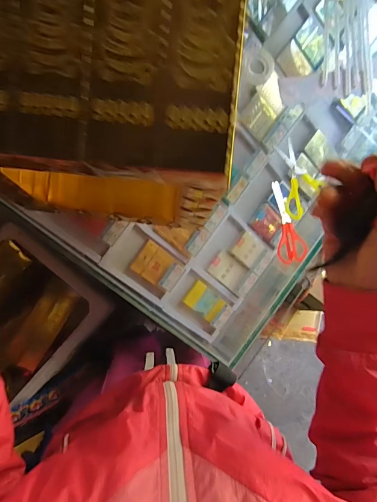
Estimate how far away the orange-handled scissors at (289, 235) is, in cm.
53.3
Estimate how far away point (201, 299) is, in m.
0.703
